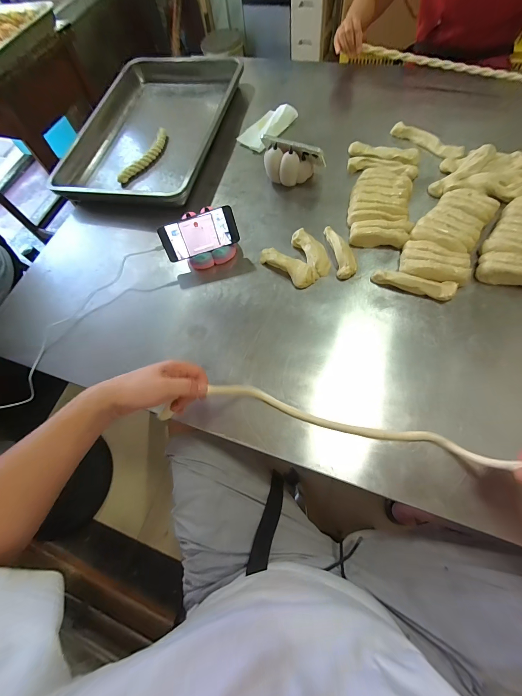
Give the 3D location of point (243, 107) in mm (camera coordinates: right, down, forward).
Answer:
(-53, -711, 821)

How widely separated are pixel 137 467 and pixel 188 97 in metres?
1.399

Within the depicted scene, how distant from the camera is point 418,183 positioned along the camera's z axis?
27.14 inches

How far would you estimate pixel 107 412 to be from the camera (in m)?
0.355

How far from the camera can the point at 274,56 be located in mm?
1778

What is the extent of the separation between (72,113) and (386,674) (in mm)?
1596

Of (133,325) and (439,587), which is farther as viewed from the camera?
(133,325)

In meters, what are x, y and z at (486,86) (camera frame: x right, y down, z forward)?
(0.604, -0.699, 0.742)

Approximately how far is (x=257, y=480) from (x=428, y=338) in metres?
0.427

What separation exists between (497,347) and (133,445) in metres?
1.276

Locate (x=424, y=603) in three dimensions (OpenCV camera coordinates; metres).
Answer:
(0.248, 0.388, 0.421)

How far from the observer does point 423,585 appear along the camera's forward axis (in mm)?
435

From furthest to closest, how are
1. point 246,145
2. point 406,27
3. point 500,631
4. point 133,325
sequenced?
point 406,27, point 246,145, point 133,325, point 500,631

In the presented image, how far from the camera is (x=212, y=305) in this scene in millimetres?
593

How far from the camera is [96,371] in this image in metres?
0.594

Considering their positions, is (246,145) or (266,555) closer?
(266,555)

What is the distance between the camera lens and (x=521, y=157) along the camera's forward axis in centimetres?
61.8

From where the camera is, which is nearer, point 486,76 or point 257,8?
point 486,76

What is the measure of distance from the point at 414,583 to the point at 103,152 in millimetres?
1281

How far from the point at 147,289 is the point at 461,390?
658mm

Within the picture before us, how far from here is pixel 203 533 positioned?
49.1 centimetres

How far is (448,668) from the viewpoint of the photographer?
1.251ft

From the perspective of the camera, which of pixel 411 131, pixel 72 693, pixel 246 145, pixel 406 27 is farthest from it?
pixel 406 27
